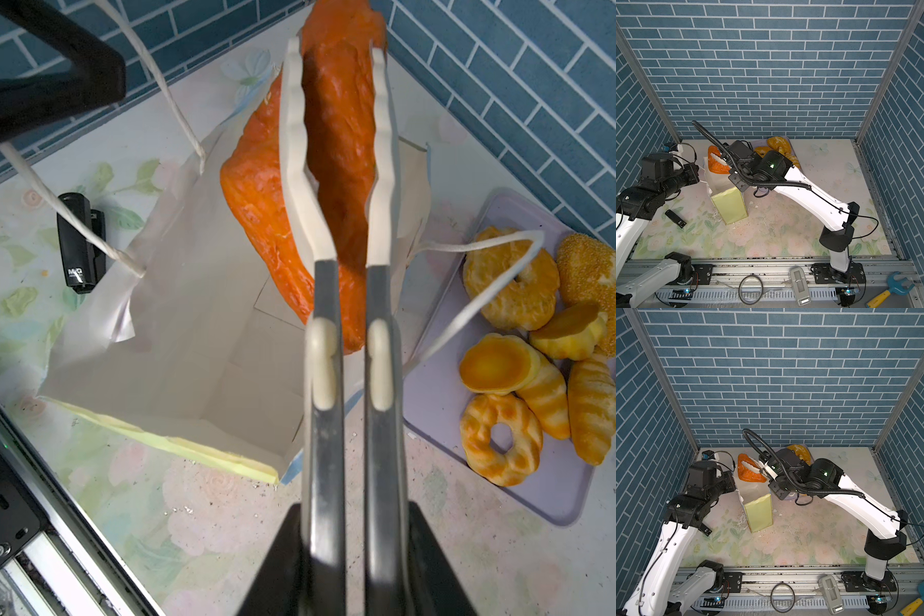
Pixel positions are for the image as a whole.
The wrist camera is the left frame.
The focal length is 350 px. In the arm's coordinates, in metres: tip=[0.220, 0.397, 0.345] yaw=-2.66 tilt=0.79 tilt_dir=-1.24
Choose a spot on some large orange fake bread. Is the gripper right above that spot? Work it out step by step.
Large orange fake bread: pixel (344, 133)
Spot straight below the gripper: (345, 521)
Gap right in the image ~ 0.000 m
Gap up in the image ~ 0.123 m
Image right, in the arm's axes = (cos(yaw), sin(yaw)) = (cos(-2.66), sin(-2.66)) = (-0.886, -0.463)
Image up, in the arm's axes = (-sin(yaw), cos(yaw)) = (0.463, -0.886)
Move = gap right * image right + gap up * image up = 0.000 * (-0.886, -0.463) + 0.123 * (0.463, -0.886) = (0.057, -0.109) m
New position = tip + move = (0.220, 0.397) + (0.057, -0.109) = (0.277, 0.288) m
Distance to move = sqrt(0.057**2 + (-0.109)**2) = 0.123 m
Lined up (within 0.02 m)? 0.123 >= 0.02, so no
